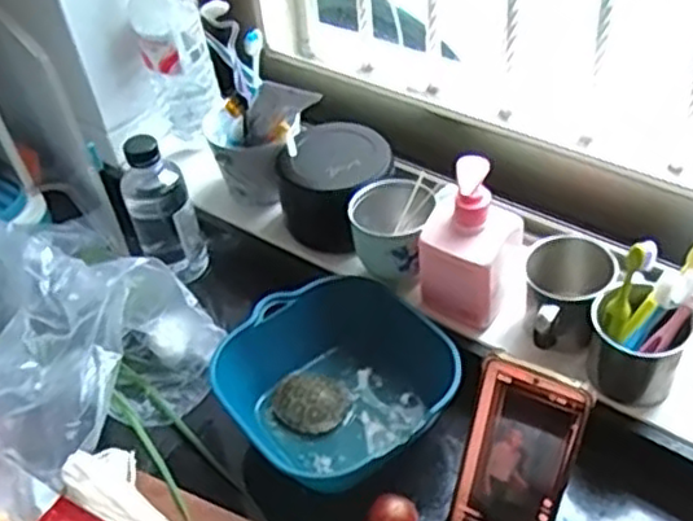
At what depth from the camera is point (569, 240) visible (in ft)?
2.147

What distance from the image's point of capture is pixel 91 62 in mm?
856

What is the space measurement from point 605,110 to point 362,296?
0.365 metres

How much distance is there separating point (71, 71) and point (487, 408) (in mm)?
556

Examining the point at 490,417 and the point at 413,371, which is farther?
the point at 413,371

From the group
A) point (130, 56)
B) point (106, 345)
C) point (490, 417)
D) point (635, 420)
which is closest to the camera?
point (490, 417)

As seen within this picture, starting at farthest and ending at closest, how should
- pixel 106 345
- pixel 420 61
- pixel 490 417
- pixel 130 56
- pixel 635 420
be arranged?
pixel 420 61 > pixel 130 56 > pixel 106 345 > pixel 635 420 > pixel 490 417

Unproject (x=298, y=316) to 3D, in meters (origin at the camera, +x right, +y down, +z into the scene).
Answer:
(-0.043, 0.050, 0.718)

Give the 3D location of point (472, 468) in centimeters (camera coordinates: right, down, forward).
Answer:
(9.2, 15.3, 58.8)

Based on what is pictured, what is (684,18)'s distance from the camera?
758 millimetres

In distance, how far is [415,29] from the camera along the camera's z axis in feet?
3.189

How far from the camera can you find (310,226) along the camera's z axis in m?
0.771

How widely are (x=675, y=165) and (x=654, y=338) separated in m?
0.314

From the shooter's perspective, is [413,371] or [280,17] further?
[280,17]

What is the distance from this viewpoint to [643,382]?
2.055 ft

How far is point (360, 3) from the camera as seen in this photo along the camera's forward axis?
100.8 centimetres

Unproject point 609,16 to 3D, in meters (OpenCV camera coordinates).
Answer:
(0.266, -0.247, 0.806)

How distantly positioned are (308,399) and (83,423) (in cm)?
18.6

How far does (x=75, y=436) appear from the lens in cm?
66.6

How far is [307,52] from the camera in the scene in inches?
43.49

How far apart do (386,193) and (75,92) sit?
36.1 cm

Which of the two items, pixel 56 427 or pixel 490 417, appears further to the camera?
pixel 56 427

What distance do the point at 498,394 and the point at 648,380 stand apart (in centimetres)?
14.5
